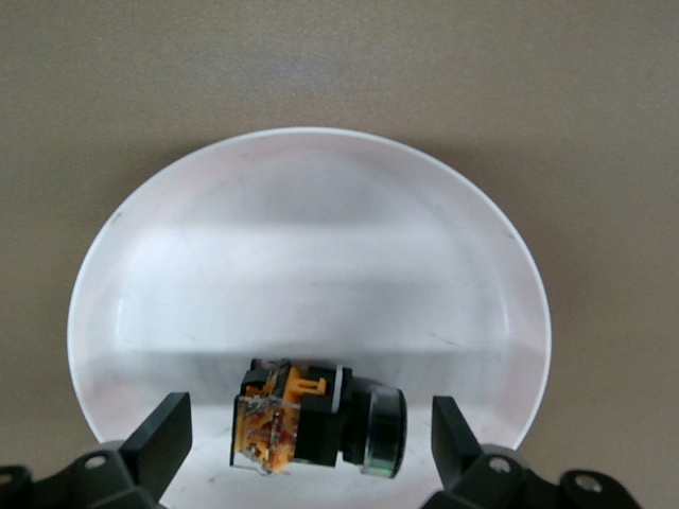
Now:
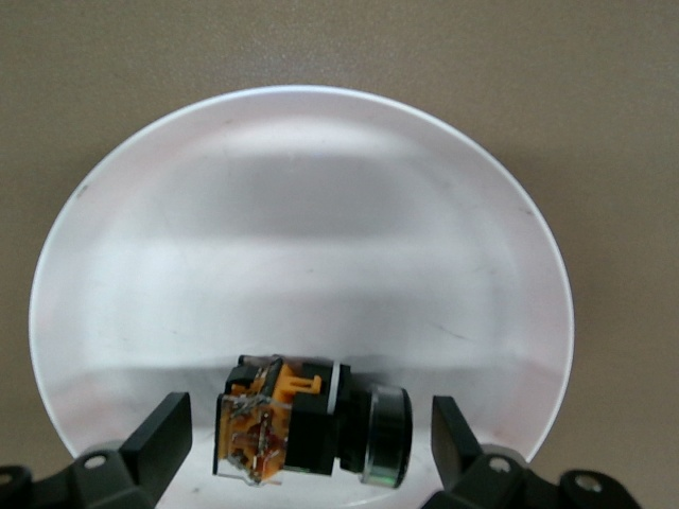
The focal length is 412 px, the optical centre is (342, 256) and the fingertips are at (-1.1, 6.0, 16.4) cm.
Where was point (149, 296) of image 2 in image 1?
[171, 303]
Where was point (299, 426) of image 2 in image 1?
[307, 423]
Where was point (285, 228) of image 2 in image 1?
[292, 243]
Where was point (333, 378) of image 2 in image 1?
[337, 380]
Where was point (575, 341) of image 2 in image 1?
[552, 342]
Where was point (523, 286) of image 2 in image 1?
[507, 298]
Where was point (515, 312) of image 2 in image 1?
[499, 320]
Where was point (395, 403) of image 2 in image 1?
[391, 402]
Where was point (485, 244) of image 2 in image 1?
[473, 261]
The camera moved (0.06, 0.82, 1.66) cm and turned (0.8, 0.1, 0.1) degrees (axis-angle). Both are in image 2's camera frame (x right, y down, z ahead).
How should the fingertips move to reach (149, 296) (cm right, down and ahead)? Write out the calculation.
Match in image 1: (171, 303)
Lens distortion: small
Without the rotation = (171, 303) rotated by (-0.8, -0.1, -0.1) degrees = (170, 309)
Shift in x = 170 - 149 = 21 px
Pixels from centre = 170 - 342 = -172 px
Depth = (focal length · move right - pixels from centre · move ahead) / shift = (412 · 0.06 - (-172) · 1.66) / 21 = (24.72 - (-285.52)) / 21 = 310.24 / 21 = 14.8 cm
Right of the camera = (x - centre x) · depth / focal length = (149 - 342) · 14.8 / 412 = -6.9 cm
Down from the camera = (y - centre y) · depth / focal length = (296 - 256) · 14.8 / 412 = 1.4 cm
From the fingertips = (right, down, depth) - fingertips = (-6.9, 1.4, 14.8) - (-1.1, 6.0, 16.4) = (-5.8, -4.6, -1.6) cm
Between the fingers? no
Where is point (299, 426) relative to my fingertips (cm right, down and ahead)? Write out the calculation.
Match in image 1: (307, 423)
Lens distortion: small
Without the rotation = (307, 423) rotated by (-0.8, -0.1, -0.1) degrees = (306, 430)
Shift in x = 306 - 299 = 7 px, too small to triangulate
Depth ≈ 13.4 cm
Right of the camera = (x - centre x) · depth / focal length = (299 - 342) · 13.4 / 412 = -1.4 cm
Down from the camera = (y - centre y) · depth / focal length = (426 - 256) · 13.4 / 412 = 5.5 cm
From the fingertips = (right, down, depth) - fingertips = (-1.4, 5.5, 13.4) - (-1.1, 6.0, 16.4) = (-0.3, -0.5, -3.0) cm
Between the fingers? maybe
